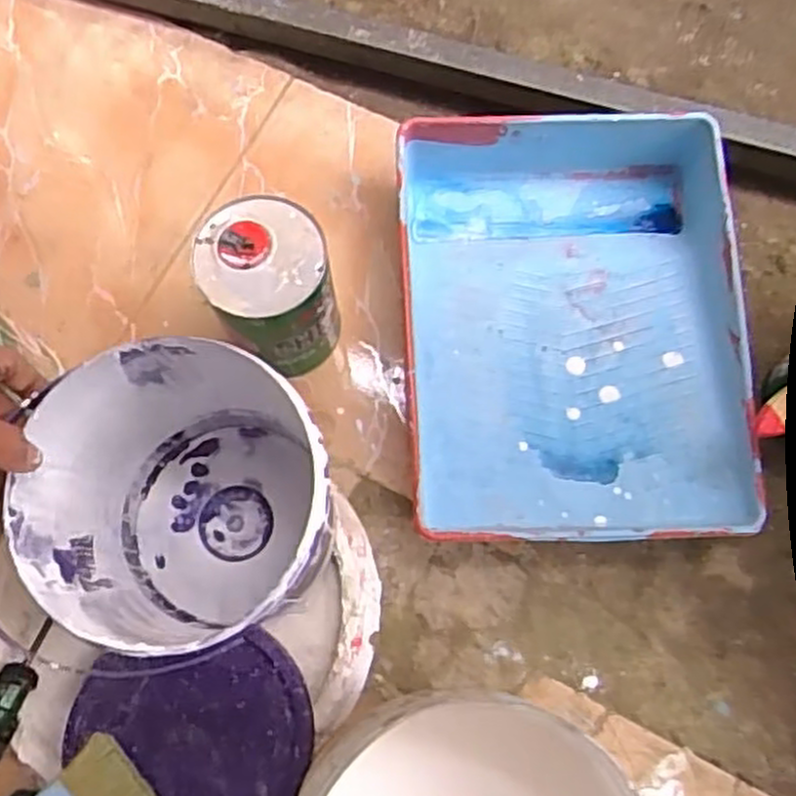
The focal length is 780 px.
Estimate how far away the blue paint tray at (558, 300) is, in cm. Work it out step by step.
Edges: (579, 114), (579, 542)
True span ≈ 36.2 cm
Apparent span = 542 − 114 = 428 px
Depth = focal length × true span / apparent span = 780 × 36.2 / 428 = 66.0 cm
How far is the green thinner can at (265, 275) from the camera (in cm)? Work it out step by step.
Edges: (283, 198), (285, 376)
True span ≈ 14.6 cm
Apparent span = √((285 − 283)² + (376 − 198)²) = 178 px
Depth = focal length × true span / apparent span = 780 × 14.6 / 178 = 64.0 cm
